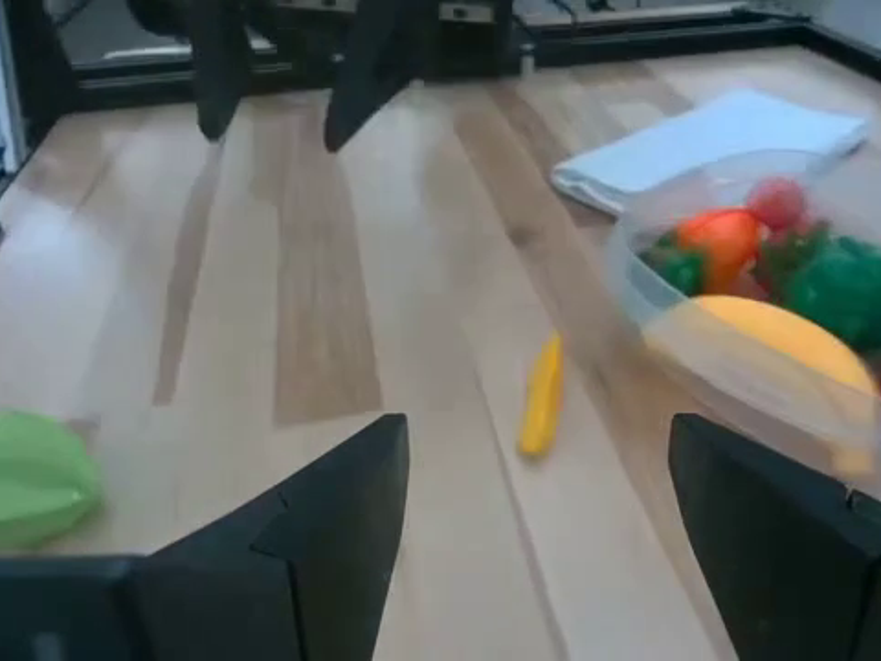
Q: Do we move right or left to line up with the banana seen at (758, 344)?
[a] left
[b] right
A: b
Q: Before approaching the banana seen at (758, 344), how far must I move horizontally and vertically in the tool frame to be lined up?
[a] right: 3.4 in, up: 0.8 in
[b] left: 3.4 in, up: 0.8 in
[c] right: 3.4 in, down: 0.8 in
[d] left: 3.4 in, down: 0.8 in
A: c
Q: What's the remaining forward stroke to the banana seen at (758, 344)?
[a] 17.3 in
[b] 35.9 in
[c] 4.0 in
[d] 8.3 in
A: c
